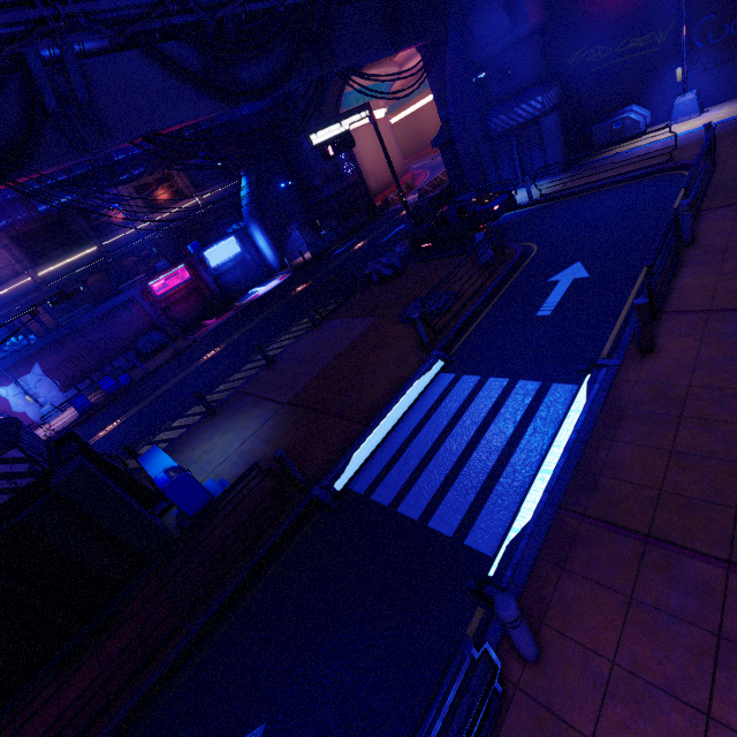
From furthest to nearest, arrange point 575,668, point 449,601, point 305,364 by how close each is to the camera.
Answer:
1. point 305,364
2. point 449,601
3. point 575,668

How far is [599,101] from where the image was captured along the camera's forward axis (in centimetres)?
1916

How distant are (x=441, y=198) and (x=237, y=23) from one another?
51.4 ft

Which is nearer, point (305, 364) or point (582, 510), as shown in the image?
point (582, 510)

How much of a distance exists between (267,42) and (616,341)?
1557 cm

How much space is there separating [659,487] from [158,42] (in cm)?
1712

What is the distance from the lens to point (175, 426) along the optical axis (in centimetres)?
1459

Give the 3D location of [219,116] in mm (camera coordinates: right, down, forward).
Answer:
(-10572, -17838, 26125)

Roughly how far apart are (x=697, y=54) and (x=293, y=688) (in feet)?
86.5

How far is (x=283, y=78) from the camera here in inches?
552

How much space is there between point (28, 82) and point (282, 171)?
27619 millimetres

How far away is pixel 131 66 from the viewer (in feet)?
35.5

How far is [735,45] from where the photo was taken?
15.4 metres

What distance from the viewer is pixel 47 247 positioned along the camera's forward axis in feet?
96.8

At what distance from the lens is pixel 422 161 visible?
65.6m

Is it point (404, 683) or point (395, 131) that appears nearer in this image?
point (404, 683)

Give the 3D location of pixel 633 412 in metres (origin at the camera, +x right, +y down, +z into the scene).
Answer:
(4.22, 0.70, 5.86)

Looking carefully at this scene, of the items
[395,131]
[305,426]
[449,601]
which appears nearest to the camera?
[449,601]

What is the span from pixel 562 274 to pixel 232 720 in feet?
39.9

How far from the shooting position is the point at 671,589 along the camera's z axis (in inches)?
155

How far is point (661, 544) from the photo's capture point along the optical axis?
4301 millimetres

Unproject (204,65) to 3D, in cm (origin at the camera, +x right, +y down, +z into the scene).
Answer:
(-540, -998, 1212)

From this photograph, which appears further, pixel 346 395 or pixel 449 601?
pixel 346 395
